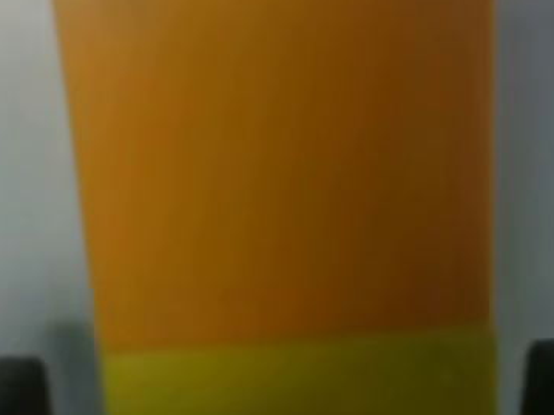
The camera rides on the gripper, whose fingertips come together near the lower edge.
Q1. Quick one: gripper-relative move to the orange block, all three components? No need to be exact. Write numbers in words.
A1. Right by zero centimetres, then up by four centimetres, then back by zero centimetres

